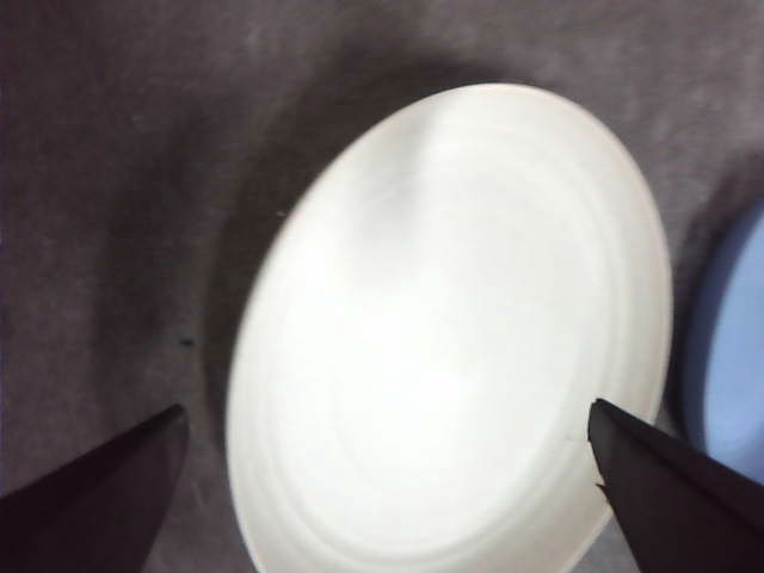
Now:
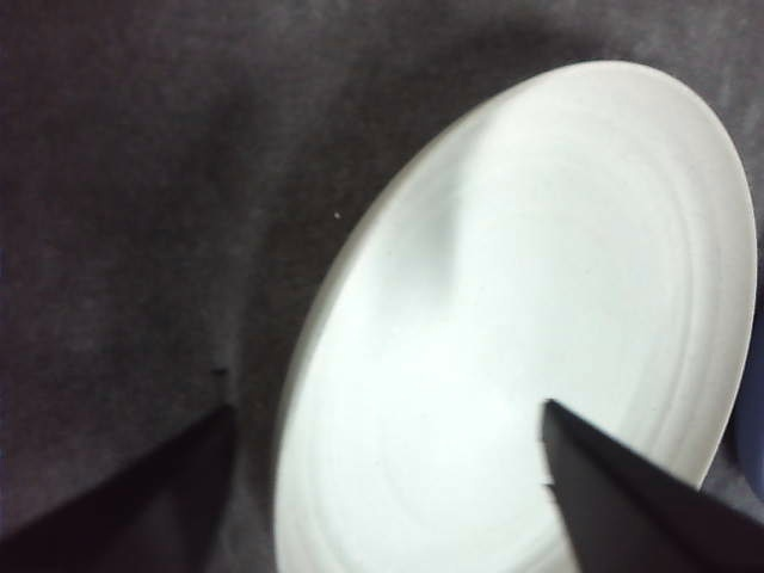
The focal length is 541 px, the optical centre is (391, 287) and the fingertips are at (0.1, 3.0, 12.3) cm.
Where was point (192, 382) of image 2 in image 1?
[164, 351]
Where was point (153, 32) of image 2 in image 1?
[124, 75]
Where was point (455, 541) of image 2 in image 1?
[409, 507]
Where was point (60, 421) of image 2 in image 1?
[57, 379]
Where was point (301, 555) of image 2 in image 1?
[260, 501]
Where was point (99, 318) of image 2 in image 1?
[86, 295]
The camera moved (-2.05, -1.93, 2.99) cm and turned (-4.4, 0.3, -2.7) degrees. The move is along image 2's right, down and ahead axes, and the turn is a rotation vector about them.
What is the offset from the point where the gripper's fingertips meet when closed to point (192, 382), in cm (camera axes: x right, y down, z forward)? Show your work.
In image 1: (164, 351)
Lens distortion: small
Corrected for the turn = (164, 351) rotated by (4.4, -0.3, 2.7) degrees = (160, 299)
Shift in y = 299 - 382 = -83 px
Pixels from centre = 299 - 287 = 12 px
Depth = (focal length * move down - pixels from centre * move ahead) / shift = (541 * (-1.93) - 12 * 2.99) / (-83) = (-1044.13 - 35.88) / (-83) = -1080.01 / (-83) = 13.0 cm
Right of the camera = (x - centre x) * depth / focal length = (192 - 391) * 13.0 / 541 = -4.8 cm
Down from the camera = (y - centre y) * depth / focal length = (382 - 287) * 13.0 / 541 = 2.3 cm
Offset = (right, down, depth) - fingertips = (-4.8, 2.3, 13.0) - (0.1, 3.0, 12.3) = (-4.9, -0.7, 0.7) cm
Would the fingertips close on that exact spot? maybe
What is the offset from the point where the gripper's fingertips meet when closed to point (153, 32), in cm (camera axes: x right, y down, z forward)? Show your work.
In image 1: (124, 75)
Lens distortion: small
Corrected for the turn = (124, 75) rotated by (4.4, -0.3, 2.7) degrees = (123, 12)
Shift in x = 123 - 153 = -30 px
Pixels from centre = 123 - 391 = -268 px
Depth = (focal length * move right - pixels from centre * move ahead) / shift = (541 * (-2.05) - (-268) * 2.99) / (-30) = (-1109.05 - (-801.32)) / (-30) = -307.73 / (-30) = 10.3 cm
Right of the camera = (x - centre x) * depth / focal length = (153 - 391) * 10.3 / 541 = -4.5 cm
Down from the camera = (y - centre y) * depth / focal length = (32 - 287) * 10.3 / 541 = -4.9 cm
Offset = (right, down, depth) - fingertips = (-4.5, -4.9, 10.3) - (0.1, 3.0, 12.3) = (-4.6, -7.9, -2.0) cm
Would the fingertips close on that exact spot? no
